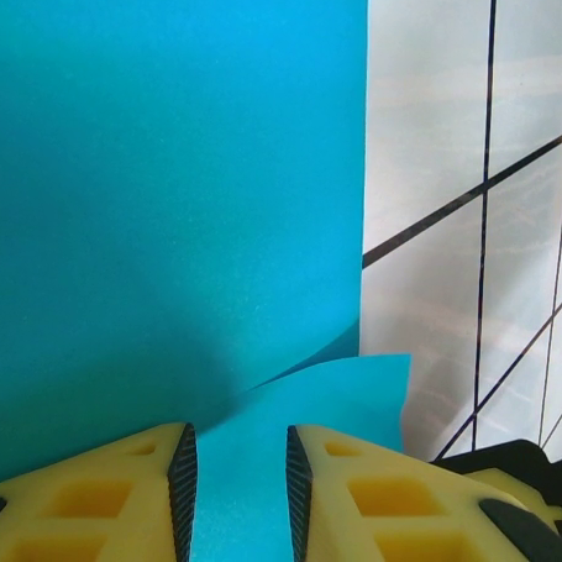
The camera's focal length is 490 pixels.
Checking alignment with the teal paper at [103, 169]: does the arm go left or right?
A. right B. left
B
